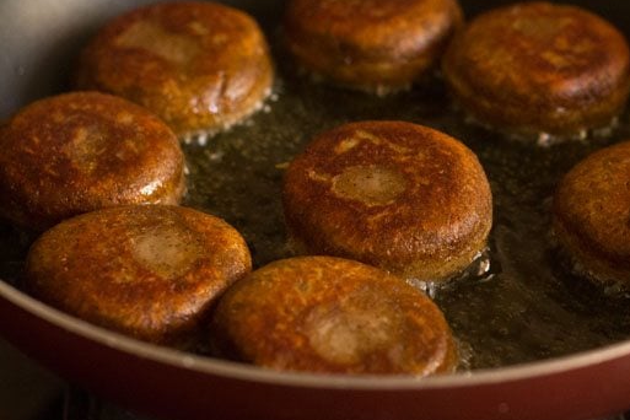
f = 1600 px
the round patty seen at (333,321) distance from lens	38.6 centimetres
